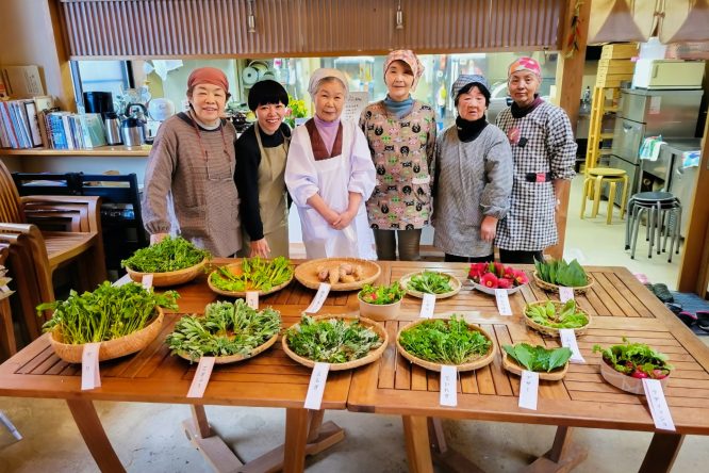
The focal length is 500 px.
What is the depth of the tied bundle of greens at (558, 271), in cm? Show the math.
Endpoints: (535, 273), (586, 273)
Real size: about 18.6 cm
Apparent size = 586 - 535 = 51 px
Depth = focal length * real size / apparent size = 500 * 18.6 / 51 = 182.4 cm
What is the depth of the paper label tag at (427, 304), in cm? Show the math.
Endpoints: (429, 293), (425, 318)
Real size: about 8.5 cm
Apparent size = sqrt((429 - 425)^2 + (318 - 293)^2) = 25 px
Depth = focal length * real size / apparent size = 500 * 8.5 / 25 = 170.0 cm
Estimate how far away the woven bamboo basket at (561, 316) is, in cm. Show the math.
Endpoints: (524, 319), (590, 318)
Real size: about 19.9 cm
Apparent size = sqrt((590 - 524)^2 + (319 - 318)^2) = 66 px
Depth = focal length * real size / apparent size = 500 * 19.9 / 66 = 150.8 cm
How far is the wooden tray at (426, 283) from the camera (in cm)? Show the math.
Endpoints: (399, 283), (461, 285)
Real size: about 22.7 cm
Apparent size = sqrt((461 - 399)^2 + (285 - 283)^2) = 62 px
Depth = focal length * real size / apparent size = 500 * 22.7 / 62 = 183.1 cm
